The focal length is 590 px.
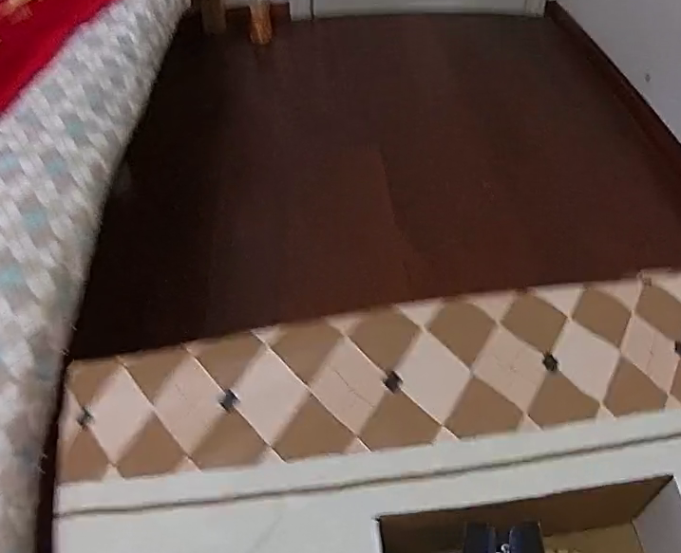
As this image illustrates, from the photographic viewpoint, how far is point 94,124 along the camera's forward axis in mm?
732

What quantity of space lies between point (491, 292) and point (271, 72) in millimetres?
1047

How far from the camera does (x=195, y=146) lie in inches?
56.95

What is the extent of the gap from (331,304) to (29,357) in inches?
25.51

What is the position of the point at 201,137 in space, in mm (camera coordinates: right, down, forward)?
(-374, -368, 1477)

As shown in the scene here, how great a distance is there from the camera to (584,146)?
4.568 ft

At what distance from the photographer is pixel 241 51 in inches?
72.02

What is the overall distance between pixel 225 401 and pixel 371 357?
11.4 cm

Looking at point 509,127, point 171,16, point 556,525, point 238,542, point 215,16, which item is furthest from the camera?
point 215,16

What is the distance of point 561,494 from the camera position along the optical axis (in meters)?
0.279

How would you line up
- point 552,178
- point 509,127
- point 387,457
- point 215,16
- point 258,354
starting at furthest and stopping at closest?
point 215,16, point 509,127, point 552,178, point 258,354, point 387,457

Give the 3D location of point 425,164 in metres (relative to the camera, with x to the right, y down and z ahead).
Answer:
(0.189, -0.262, 1.336)

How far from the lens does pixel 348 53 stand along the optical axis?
5.786 feet

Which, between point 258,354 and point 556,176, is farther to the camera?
point 556,176

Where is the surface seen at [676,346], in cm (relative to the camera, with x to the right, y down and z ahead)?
(27.4, 5.2, 41.9)

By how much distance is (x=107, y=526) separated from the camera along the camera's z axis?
35.4 centimetres

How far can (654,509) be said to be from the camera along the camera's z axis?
29.4cm

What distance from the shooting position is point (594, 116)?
1.506 m

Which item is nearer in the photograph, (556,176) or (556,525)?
(556,525)

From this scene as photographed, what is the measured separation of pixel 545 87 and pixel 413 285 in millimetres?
911

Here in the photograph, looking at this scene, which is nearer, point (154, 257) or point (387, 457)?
point (387, 457)

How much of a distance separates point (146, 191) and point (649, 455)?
1241mm

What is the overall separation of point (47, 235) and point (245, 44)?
1.484 m
